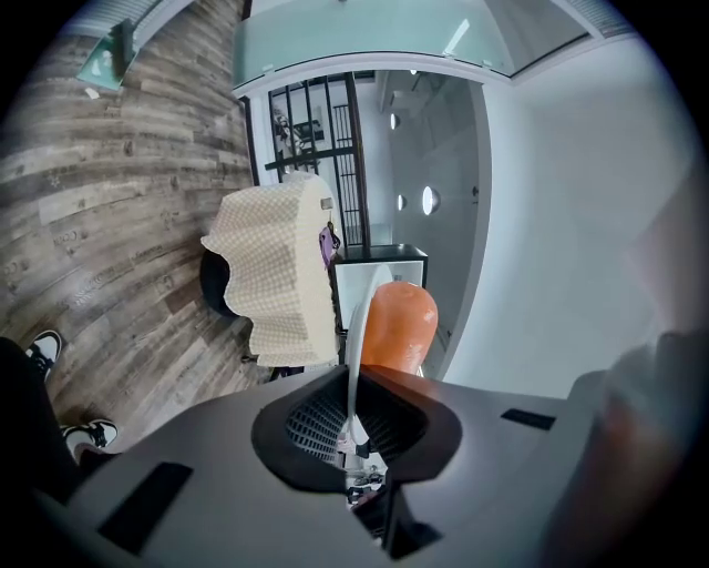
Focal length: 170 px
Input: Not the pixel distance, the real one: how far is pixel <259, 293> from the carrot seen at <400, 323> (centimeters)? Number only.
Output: 43.7
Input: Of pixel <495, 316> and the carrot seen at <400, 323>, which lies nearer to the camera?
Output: carrot seen at <400, 323>
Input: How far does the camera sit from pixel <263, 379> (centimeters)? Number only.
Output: 120.7
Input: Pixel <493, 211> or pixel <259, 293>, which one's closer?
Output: pixel <259, 293>
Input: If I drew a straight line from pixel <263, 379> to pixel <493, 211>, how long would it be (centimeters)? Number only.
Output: 251.7
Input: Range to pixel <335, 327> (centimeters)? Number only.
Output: 85.0
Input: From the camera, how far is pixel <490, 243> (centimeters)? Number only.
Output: 132.3
